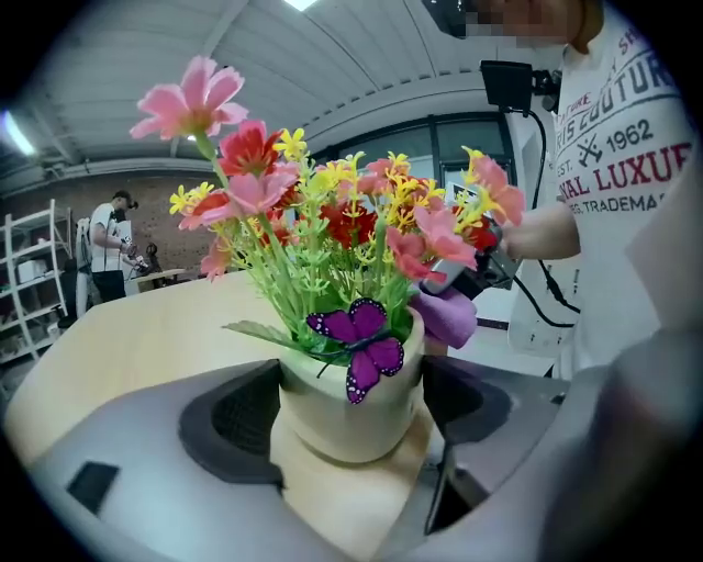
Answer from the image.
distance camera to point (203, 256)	2.9 metres
